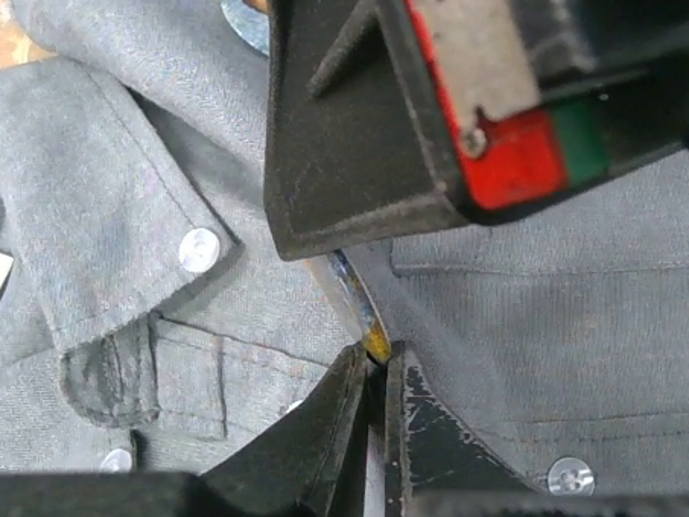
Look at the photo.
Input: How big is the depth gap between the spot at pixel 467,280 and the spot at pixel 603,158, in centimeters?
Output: 13.5 cm
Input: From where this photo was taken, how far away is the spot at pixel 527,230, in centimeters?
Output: 17.3 cm
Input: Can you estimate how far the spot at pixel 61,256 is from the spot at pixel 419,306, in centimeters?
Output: 9.8 cm
